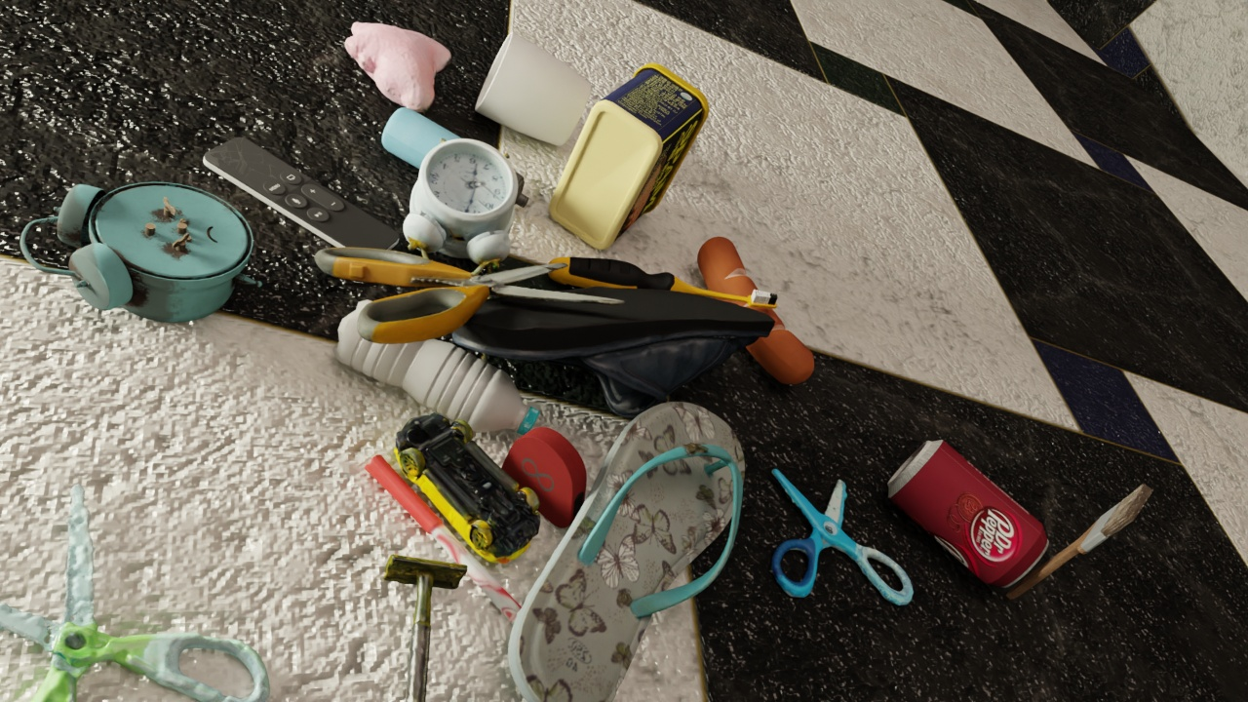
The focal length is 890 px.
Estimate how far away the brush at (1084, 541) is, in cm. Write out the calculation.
Opposite edges: (1009, 599), (1152, 490)
Real size across the line of sight ≈ 13.1 cm
Apparent size = √((1152 − 1009)² + (599 − 490)²) = 180 px
Depth = focal length × real size ÷ apparent size = 890 × 13.1 ÷ 180 = 64.8 cm
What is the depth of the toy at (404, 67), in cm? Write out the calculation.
Opposite edges: (344, 42), (434, 79)
Real size across the line of sight ≈ 8.9 cm
Apparent size = √((434 − 344)² + (79 − 42)²) = 97 px
Depth = focal length × real size ÷ apparent size = 890 × 8.9 ÷ 97 = 81.7 cm
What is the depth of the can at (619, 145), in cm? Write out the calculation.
Opposite edges: (672, 71), (579, 238)
Real size across the line of sight ≈ 16.9 cm
Apparent size = √((672 − 579)² + (238 − 71)²) = 191 px
Depth = focal length × real size ÷ apparent size = 890 × 16.9 ÷ 191 = 78.7 cm
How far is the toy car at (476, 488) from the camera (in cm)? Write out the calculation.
Opposite edges: (405, 423), (528, 547)
Real size across the line of sight ≈ 10.5 cm
Apparent size = √((528 − 405)² + (547 − 423)²) = 175 px
Depth = focal length × real size ÷ apparent size = 890 × 10.5 ÷ 175 = 53.4 cm
